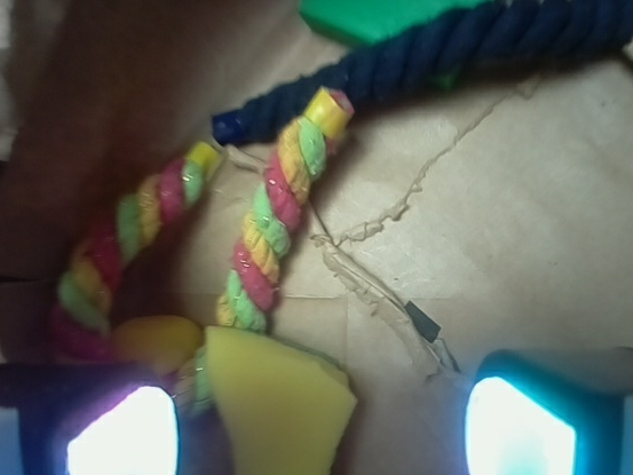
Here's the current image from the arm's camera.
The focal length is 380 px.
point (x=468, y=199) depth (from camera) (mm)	126
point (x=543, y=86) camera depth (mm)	122
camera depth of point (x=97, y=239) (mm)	128
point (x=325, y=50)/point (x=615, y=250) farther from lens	point (x=325, y=50)
